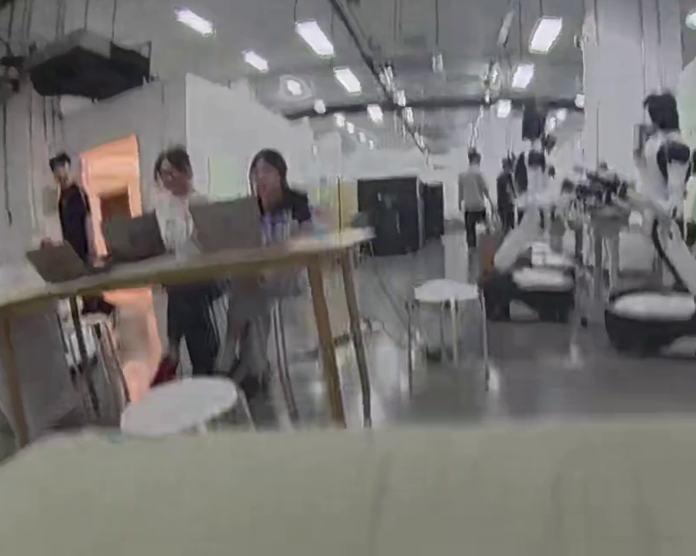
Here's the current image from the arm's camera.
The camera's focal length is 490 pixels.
[request] which one closer to camera, the surface at x=334, y=523 or the surface at x=532, y=232? Answer in JSON.
[reply] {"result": "surface at x=334, y=523"}
[request] Can you tell how far the surface at x=384, y=521 is from the camera (m)? Answer in JSON.
[reply] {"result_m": 0.56}
[request] How far is the surface at x=659, y=194 from me, looking through this camera (m)? Answer in JSON.
[reply] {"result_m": 2.27}
